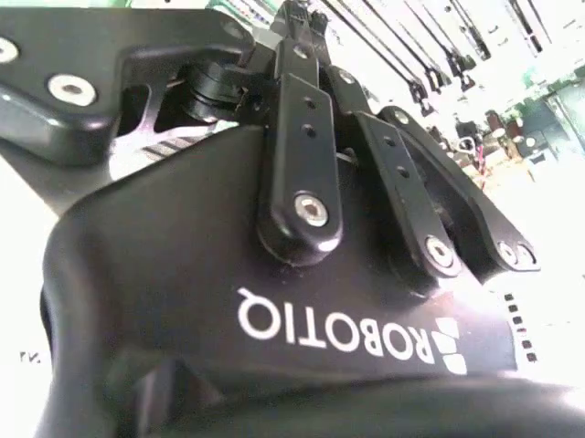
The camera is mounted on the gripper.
Comparing the spot at pixel x=354, y=226 and the spot at pixel x=567, y=325, the smaller distance from the camera belongs to the spot at pixel x=354, y=226.
The segment joining the spot at pixel x=549, y=224 and the spot at pixel x=476, y=294 has a length of twelve centimetres.
The difference in camera distance, the spot at pixel x=549, y=224 minus the spot at pixel x=356, y=90, is five centimetres.
